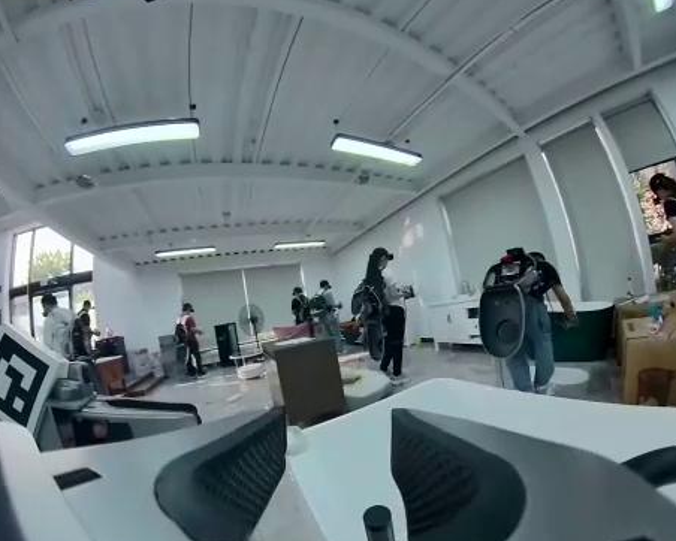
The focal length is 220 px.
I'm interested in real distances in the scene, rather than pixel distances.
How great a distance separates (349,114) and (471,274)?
3447 millimetres

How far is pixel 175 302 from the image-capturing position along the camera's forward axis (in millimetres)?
4752

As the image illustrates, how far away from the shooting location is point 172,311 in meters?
4.68

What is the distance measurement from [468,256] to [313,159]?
3.31 metres

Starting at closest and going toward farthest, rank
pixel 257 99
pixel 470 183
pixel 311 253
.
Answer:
pixel 257 99
pixel 470 183
pixel 311 253

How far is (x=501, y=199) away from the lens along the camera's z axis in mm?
3469

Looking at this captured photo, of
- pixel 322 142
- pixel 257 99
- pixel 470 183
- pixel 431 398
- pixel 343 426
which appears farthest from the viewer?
pixel 470 183

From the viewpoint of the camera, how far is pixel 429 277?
4.78m

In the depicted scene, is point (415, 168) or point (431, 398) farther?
point (415, 168)

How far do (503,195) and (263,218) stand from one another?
484.1cm

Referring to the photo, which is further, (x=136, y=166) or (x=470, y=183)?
(x=470, y=183)

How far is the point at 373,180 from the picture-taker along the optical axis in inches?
164.58

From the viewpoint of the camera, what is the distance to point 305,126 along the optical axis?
8.913 ft

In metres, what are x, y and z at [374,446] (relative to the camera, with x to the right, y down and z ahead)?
(0.159, 0.712, 0.758)

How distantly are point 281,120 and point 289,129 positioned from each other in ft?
0.63

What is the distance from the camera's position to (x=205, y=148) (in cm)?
260.8

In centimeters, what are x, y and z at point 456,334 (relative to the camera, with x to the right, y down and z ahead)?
(206.2, 105.6, 355.6)

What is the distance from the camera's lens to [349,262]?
599.9 cm

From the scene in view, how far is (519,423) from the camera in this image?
600 millimetres

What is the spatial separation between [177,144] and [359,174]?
283.6 centimetres

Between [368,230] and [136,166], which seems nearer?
[136,166]

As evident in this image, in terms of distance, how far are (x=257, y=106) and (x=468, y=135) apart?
3.21m

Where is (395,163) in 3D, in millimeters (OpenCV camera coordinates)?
(1044, -1948, 3912)
